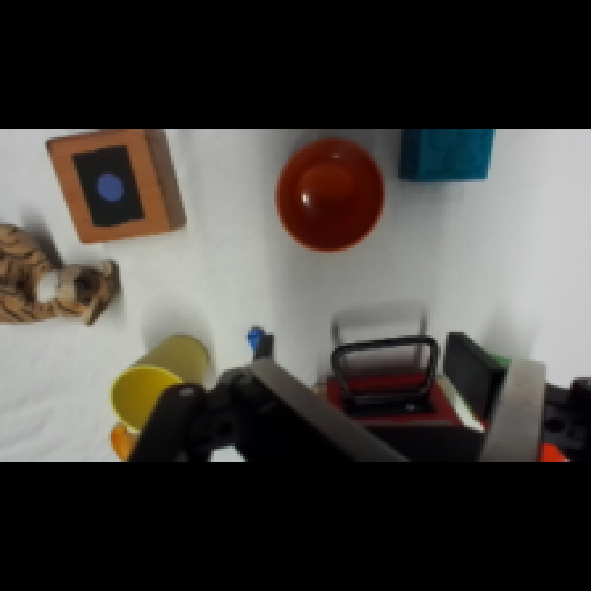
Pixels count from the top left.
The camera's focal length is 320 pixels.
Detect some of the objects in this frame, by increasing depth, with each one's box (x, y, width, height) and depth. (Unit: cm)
small blue object: [401, 129, 95, 53], 24.0 cm
wooden box: [47, 129, 138, 114], 26.6 cm
small blue object: [98, 174, 26, 29], 26.7 cm
orange bowl: [277, 140, 108, 113], 29.4 cm
tiger plush toy: [0, 224, 116, 101], 30.0 cm
yellow cup: [111, 335, 97, 98], 31.5 cm
small blue object: [248, 327, 18, 27], 33.7 cm
orange object: [111, 425, 26, 37], 39.1 cm

